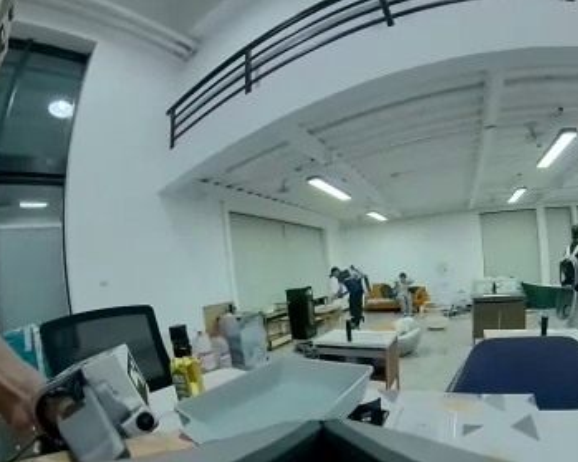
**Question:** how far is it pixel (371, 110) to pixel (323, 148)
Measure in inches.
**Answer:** 32.5 inches

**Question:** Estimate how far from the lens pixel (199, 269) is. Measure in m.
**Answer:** 3.525 meters

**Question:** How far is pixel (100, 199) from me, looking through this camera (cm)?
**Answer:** 269.1 centimeters

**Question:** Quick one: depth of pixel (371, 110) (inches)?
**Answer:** 94.3 inches

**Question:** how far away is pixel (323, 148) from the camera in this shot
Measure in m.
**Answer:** 3.106 meters

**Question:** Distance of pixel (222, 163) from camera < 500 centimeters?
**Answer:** yes

